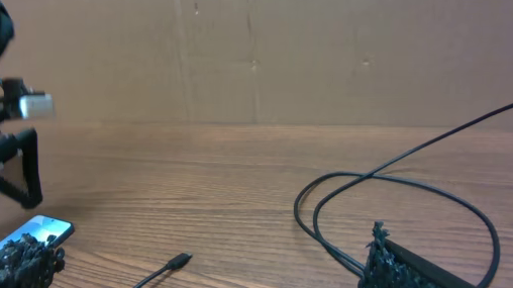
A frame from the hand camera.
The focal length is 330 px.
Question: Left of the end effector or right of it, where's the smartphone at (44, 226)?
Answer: left

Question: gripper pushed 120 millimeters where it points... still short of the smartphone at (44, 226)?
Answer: Yes

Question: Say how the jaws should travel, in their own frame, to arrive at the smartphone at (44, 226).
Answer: Left 219 millimeters; down 215 millimeters; forward 265 millimeters

